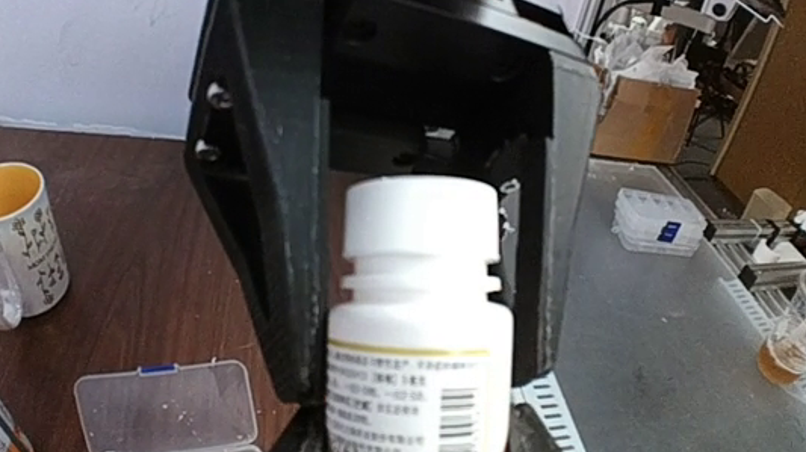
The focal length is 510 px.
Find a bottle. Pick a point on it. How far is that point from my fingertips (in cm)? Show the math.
Where the fingertips would meet: at (416, 430), depth ≈ 9.3 cm
Bottle: at (421, 348), depth ≈ 7.3 cm
Forward = object depth - fingertip depth = 7.3 - 9.3 = -2.0 cm
Right of the fingertips ≈ 0.0 cm
Down from the fingertips ≈ -2.6 cm
Total distance = sqrt(forward^2 + right^2 + down^2) = sqrt((-2.0)^2 + 0.0^2 + (-2.6)^2) = 3.3 cm
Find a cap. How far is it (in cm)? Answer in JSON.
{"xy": [398, 215], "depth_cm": 8.1}
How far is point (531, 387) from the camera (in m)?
0.432
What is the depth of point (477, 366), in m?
0.074
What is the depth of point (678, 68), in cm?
82.8
